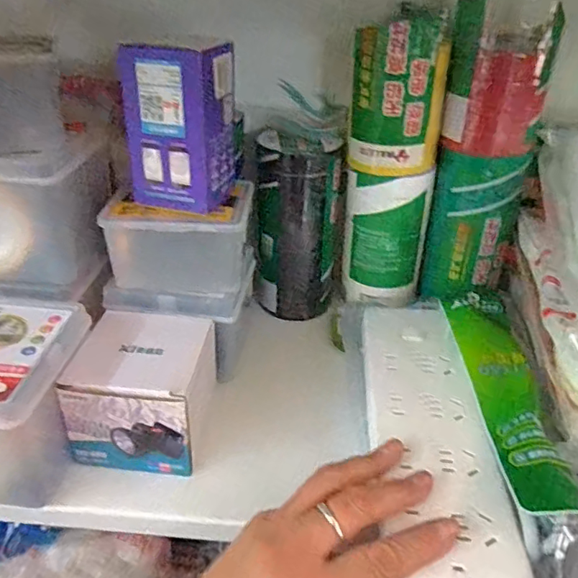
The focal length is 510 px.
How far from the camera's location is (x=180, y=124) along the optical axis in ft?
1.047

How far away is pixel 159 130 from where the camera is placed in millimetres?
324

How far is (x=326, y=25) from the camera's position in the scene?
441 millimetres

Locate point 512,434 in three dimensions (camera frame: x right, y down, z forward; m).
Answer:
(0.132, 0.086, 0.310)

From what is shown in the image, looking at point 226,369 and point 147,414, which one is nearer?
point 147,414

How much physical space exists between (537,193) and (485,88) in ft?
0.330

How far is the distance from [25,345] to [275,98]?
0.285 m

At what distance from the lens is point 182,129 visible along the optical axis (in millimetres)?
321

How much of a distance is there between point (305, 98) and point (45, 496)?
14.21 inches

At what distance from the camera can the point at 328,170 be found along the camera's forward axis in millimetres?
413

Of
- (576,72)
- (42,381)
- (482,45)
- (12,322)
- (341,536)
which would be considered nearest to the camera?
(341,536)

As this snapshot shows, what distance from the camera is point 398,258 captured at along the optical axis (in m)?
0.450

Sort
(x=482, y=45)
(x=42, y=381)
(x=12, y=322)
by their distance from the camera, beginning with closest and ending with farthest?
(x=42, y=381), (x=12, y=322), (x=482, y=45)

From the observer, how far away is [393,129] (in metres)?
0.380

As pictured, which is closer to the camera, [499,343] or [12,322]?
[12,322]

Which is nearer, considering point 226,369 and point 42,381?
point 42,381

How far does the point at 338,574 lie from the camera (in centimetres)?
24.9

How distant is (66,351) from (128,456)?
81 mm

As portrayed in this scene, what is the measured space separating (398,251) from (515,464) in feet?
0.662

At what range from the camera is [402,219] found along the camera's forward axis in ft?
1.392

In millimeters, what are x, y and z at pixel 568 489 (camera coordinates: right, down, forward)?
(150, 108, 284)

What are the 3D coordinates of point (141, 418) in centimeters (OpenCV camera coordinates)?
(-8.9, 7.8, 31.0)

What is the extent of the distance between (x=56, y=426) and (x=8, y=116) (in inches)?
7.48
